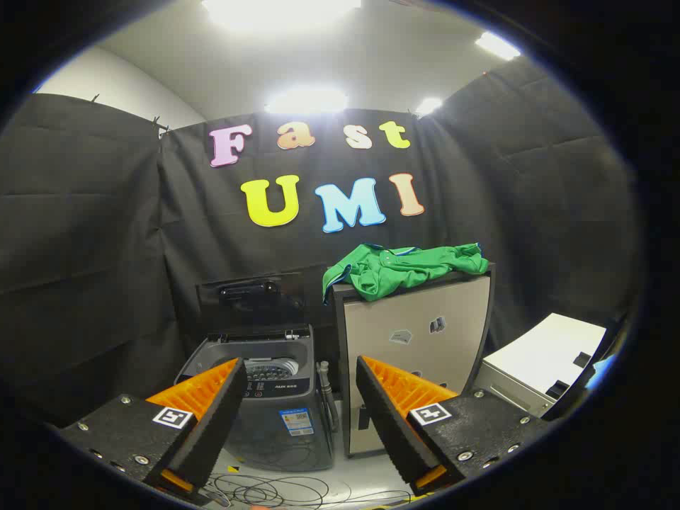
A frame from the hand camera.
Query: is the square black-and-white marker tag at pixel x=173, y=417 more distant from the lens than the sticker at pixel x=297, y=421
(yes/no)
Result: No.
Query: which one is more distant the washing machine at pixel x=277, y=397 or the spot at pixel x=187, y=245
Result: The spot at pixel x=187, y=245.
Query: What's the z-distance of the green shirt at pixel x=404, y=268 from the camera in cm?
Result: About 44.1 centimetres.
